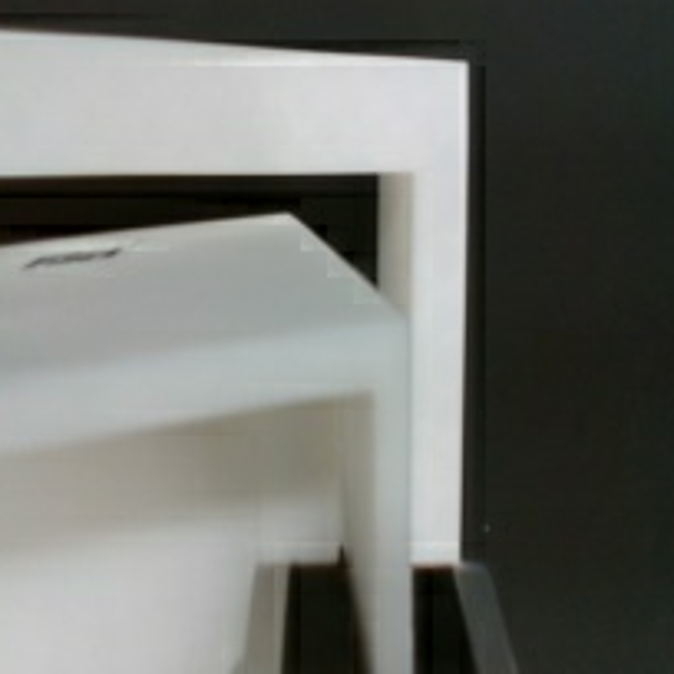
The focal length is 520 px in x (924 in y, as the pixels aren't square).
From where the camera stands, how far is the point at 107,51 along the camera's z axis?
0.453 ft

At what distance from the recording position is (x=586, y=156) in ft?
0.743

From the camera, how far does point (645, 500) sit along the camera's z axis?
10.10 inches

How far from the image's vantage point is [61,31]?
0.523 feet

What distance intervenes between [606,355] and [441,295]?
0.357 ft

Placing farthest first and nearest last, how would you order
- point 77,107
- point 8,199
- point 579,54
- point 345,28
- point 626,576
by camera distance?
point 626,576 > point 579,54 > point 345,28 > point 8,199 > point 77,107

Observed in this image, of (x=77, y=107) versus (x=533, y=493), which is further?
(x=533, y=493)

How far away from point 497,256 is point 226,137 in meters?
0.120

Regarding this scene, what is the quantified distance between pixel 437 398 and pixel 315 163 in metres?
0.062

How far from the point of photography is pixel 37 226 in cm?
16.3

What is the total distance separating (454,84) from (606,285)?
0.362ft

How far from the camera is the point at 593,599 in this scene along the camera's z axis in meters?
0.251

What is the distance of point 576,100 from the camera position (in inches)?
8.75

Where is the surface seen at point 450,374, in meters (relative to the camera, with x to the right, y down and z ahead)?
(0.039, 0.007, 0.180)

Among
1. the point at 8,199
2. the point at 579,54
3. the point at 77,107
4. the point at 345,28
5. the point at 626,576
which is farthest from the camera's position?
the point at 626,576

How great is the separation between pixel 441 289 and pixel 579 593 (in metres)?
0.132

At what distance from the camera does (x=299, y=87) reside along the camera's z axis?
0.508 ft

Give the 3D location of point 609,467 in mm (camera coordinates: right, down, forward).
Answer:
(127, 34, 247)

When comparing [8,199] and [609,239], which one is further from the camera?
[609,239]

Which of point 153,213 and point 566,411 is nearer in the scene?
point 153,213

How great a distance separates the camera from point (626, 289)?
24.0 centimetres

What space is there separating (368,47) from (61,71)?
10.3cm

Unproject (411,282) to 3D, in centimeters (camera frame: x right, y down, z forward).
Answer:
(2.5, -1.0, 17.4)
